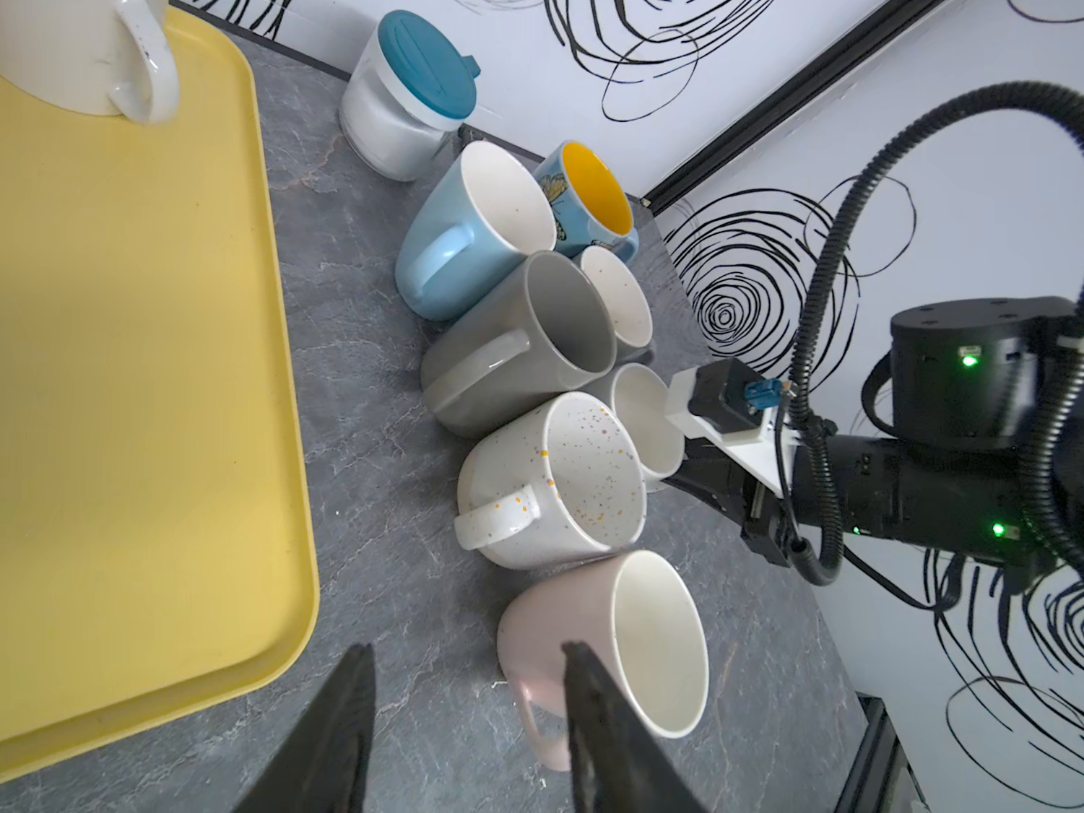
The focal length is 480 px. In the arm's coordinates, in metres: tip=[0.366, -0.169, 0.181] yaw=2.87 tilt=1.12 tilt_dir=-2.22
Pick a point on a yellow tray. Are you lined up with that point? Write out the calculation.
Yellow tray: pixel (50, 562)
Spot straight below the gripper: (234, 682)
Gap right in the picture ~ -0.076 m
Gap up in the picture ~ 0.038 m
Picture right, in the arm's axes = (cos(yaw), sin(yaw)) = (cos(2.87), sin(2.87)) = (-0.963, 0.268)
Picture up, in the arm's axes = (-sin(yaw), cos(yaw)) = (-0.268, -0.963)
Move = gap right * picture right + gap up * picture up = -0.076 * (-0.963, 0.268) + 0.038 * (-0.268, -0.963) = (0.063, -0.057) m
Goal = tip + move = (0.366, -0.169) + (0.063, -0.057) = (0.429, -0.226) m
Length of the move = sqrt(0.063**2 + (-0.057)**2) = 0.085 m
Lined up (within 0.02 m)? 0.085 >= 0.02, so no
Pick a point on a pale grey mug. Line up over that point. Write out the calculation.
Pale grey mug: pixel (531, 345)
Spot straight below the gripper: (234, 682)
Gap right in the picture ~ 0.096 m
Gap up in the picture ~ 0.149 m
Picture right, in the arm's axes = (cos(yaw), sin(yaw)) = (cos(2.87), sin(2.87)) = (-0.963, 0.268)
Picture up, in the arm's axes = (-sin(yaw), cos(yaw)) = (-0.268, -0.963)
Move = gap right * picture right + gap up * picture up = 0.096 * (-0.963, 0.268) + 0.149 * (-0.268, -0.963) = (-0.132, -0.118) m
Goal = tip + move = (0.366, -0.169) + (-0.132, -0.118) = (0.234, -0.287) m
Length of the move = sqrt((-0.132)**2 + (-0.118)**2) = 0.177 m
Already lined up (within 0.02 m)? 0.177 >= 0.02, so no
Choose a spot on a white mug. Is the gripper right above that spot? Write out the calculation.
White mug: pixel (59, 11)
Spot straight below the gripper: (234, 682)
Gap right in the picture ~ -0.144 m
Gap up in the picture ~ 0.246 m
Picture right, in the arm's axes = (cos(yaw), sin(yaw)) = (cos(2.87), sin(2.87)) = (-0.963, 0.268)
Picture up, in the arm's axes = (-sin(yaw), cos(yaw)) = (-0.268, -0.963)
Move = gap right * picture right + gap up * picture up = -0.144 * (-0.963, 0.268) + 0.246 * (-0.268, -0.963) = (0.073, -0.275) m
Goal = tip + move = (0.366, -0.169) + (0.073, -0.275) = (0.439, -0.444) m
Length of the move = sqrt(0.073**2 + (-0.275)**2) = 0.285 m
Lined up (within 0.02 m)? 0.285 >= 0.02, so no
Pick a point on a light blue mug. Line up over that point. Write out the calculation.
Light blue mug: pixel (483, 224)
Spot straight below the gripper: (234, 682)
Gap right in the picture ~ 0.065 m
Gap up in the picture ~ 0.217 m
Picture right, in the arm's axes = (cos(yaw), sin(yaw)) = (cos(2.87), sin(2.87)) = (-0.963, 0.268)
Picture up, in the arm's axes = (-sin(yaw), cos(yaw)) = (-0.268, -0.963)
Move = gap right * picture right + gap up * picture up = 0.065 * (-0.963, 0.268) + 0.217 * (-0.268, -0.963) = (-0.121, -0.192) m
Goal = tip + move = (0.366, -0.169) + (-0.121, -0.192) = (0.245, -0.361) m
Length of the move = sqrt((-0.121)**2 + (-0.192)**2) = 0.227 m
Already lined up (within 0.02 m)? 0.227 >= 0.02, so no
